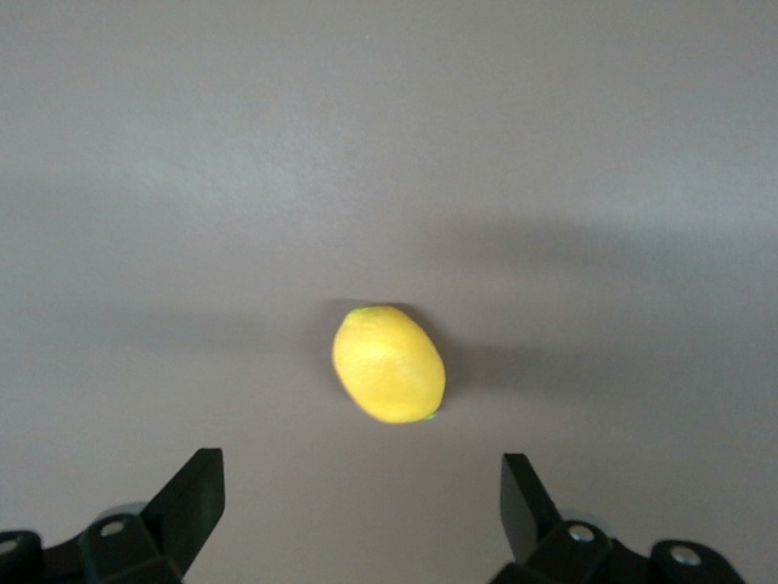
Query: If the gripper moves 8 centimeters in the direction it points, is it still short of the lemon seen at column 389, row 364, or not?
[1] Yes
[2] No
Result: [1]
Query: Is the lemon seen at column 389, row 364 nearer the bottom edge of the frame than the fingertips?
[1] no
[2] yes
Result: [1]
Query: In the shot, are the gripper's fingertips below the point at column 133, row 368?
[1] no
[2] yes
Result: [2]
